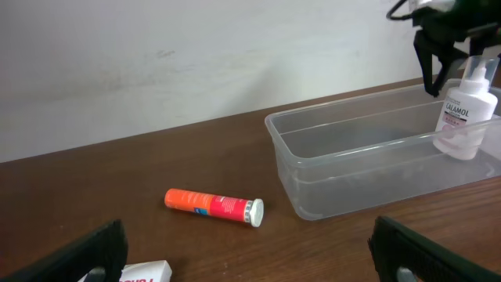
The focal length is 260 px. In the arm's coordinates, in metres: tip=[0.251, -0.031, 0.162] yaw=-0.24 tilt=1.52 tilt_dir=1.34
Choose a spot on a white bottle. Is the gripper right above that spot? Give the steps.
White bottle: pixel (463, 117)
Spot straight below the gripper: below the image
Gap right in the image ≈ 0.276 m
Gap up in the image ≈ 0.247 m
Image right, in the arm's axes = (cos(yaw), sin(yaw)) = (cos(-0.24), sin(-0.24)) = (0.971, -0.238)
Image up, in the arm's axes = (-sin(yaw), cos(yaw)) = (0.238, 0.971)
Move = gap right × image right + gap up × image up = 0.276 × (0.971, -0.238) + 0.247 × (0.238, 0.971) = (0.327, 0.174) m
New position = tip + move = (0.251, -0.031) + (0.327, 0.174) = (0.578, 0.143) m
Length of the move = √(0.327² + 0.174²) = 0.370 m
Lined up (within 0.02 m)? 0.370 ≥ 0.02, so no
